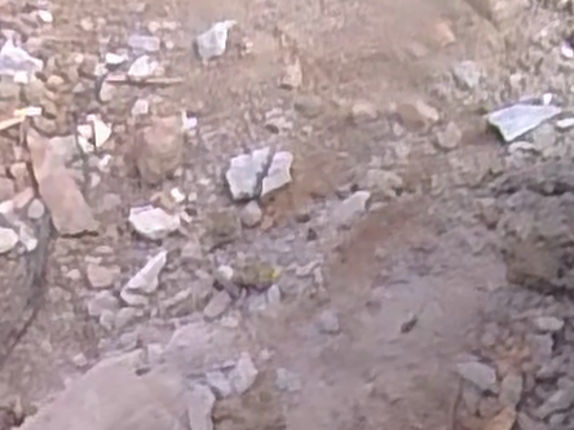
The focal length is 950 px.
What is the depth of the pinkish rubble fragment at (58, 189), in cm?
91.5
